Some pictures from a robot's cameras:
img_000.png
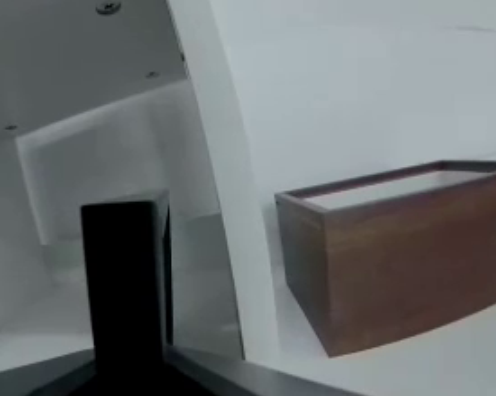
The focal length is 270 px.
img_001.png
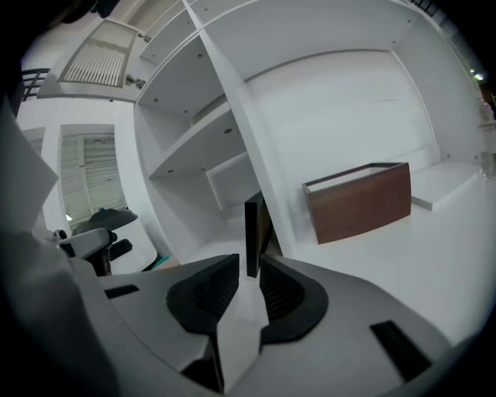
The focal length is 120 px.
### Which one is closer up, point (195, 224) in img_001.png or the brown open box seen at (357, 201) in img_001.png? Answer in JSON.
{"answer": "brown open box seen at (357, 201) in img_001.png"}

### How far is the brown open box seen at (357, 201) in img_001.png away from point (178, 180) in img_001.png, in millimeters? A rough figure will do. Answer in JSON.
{"answer_mm": 420}

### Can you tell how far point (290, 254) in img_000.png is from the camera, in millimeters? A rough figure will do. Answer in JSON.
{"answer_mm": 258}

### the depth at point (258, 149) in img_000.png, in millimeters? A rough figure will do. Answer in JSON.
{"answer_mm": 343}

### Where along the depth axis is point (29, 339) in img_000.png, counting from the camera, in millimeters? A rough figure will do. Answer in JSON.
{"answer_mm": 185}

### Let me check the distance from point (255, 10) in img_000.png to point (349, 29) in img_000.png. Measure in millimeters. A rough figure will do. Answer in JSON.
{"answer_mm": 124}

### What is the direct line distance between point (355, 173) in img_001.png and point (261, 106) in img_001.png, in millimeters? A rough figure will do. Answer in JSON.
{"answer_mm": 345}

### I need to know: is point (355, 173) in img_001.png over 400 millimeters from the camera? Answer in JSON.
{"answer": false}

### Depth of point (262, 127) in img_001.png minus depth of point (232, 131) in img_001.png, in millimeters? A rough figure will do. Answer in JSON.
{"answer_mm": 34}

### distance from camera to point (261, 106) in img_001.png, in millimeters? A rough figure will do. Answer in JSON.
{"answer_mm": 325}

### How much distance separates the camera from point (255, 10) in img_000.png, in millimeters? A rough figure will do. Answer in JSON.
{"answer_mm": 328}

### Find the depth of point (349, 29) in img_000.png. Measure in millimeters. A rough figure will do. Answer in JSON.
{"answer_mm": 347}

